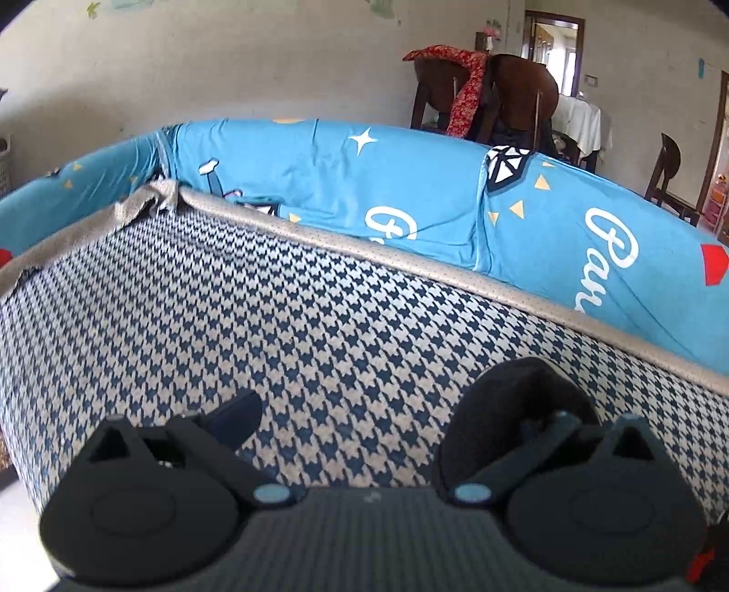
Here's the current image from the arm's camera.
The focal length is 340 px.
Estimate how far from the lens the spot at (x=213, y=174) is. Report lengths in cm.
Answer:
59.9 cm
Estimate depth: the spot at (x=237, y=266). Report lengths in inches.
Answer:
17.5 in
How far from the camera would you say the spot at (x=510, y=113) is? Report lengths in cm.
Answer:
121.2 cm
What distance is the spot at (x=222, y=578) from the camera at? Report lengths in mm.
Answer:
36 mm
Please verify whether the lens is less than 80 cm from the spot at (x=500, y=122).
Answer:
no
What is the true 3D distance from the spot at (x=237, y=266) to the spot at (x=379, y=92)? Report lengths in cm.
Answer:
156.5 cm
